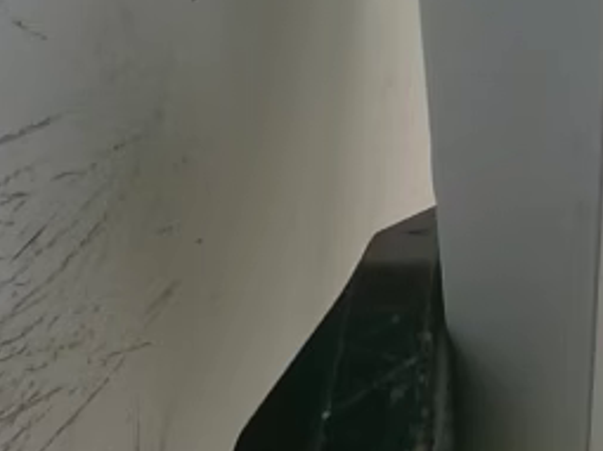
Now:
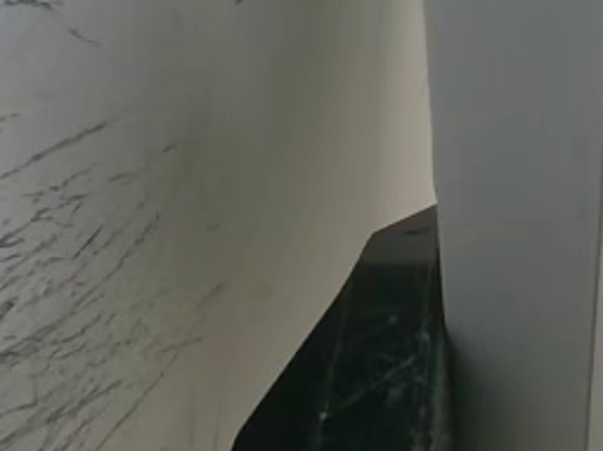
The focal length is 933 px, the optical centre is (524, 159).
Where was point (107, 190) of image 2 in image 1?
[52, 188]
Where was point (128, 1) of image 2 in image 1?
out of view
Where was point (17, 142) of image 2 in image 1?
out of view
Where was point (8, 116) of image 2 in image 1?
out of view
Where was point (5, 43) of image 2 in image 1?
out of view
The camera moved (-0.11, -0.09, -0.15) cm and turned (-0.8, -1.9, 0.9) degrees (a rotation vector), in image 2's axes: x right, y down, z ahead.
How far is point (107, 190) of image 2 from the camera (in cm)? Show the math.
Same point in image 1: (52, 188)
Lens distortion: too large to triangulate
Depth ≈ 9.5 cm
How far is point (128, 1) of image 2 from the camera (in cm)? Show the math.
Same point in image 1: out of view, so can't triangulate
Depth ≈ 9.1 cm
